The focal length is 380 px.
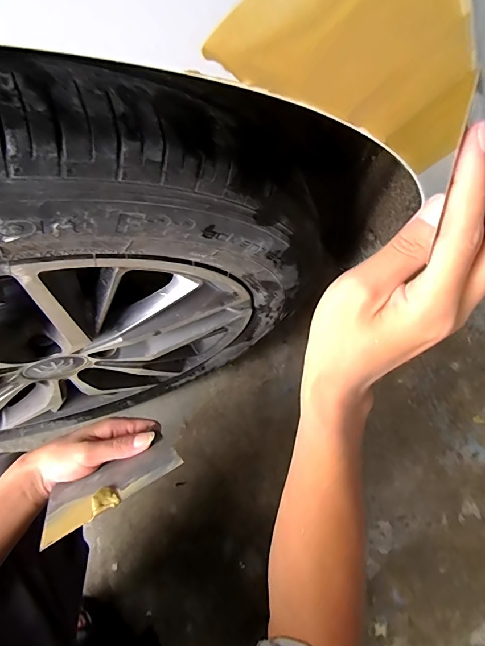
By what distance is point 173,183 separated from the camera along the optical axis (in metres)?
0.217

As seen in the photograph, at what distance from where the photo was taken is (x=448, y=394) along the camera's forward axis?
776 millimetres

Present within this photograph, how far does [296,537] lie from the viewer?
27.2 cm

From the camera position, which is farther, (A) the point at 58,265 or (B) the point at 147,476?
(B) the point at 147,476

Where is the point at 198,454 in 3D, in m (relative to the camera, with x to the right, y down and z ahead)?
(-0.083, 0.251, 0.730)

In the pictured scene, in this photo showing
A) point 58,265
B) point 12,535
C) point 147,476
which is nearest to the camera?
point 58,265

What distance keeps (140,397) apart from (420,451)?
0.548 meters

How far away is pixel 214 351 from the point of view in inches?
23.34

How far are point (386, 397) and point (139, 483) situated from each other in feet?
1.862

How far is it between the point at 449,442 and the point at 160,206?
2.507 feet

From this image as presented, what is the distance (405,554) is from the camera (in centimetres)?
69.6

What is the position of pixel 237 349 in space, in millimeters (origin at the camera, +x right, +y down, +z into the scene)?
(-9, 42, 607)

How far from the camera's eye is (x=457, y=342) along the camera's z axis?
2.598 ft

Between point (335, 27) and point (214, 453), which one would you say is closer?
point (335, 27)

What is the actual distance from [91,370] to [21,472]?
150 millimetres

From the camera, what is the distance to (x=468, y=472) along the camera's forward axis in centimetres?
74.2

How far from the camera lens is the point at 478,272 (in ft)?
0.589

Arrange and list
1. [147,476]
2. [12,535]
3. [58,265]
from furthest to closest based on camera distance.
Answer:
[12,535]
[147,476]
[58,265]

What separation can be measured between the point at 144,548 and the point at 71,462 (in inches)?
16.78

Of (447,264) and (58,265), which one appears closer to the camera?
(447,264)

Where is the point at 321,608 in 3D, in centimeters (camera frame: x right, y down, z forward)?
(5.6, 20.2, 27.1)

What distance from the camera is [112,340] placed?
0.397 metres

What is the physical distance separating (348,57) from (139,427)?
1.162 feet
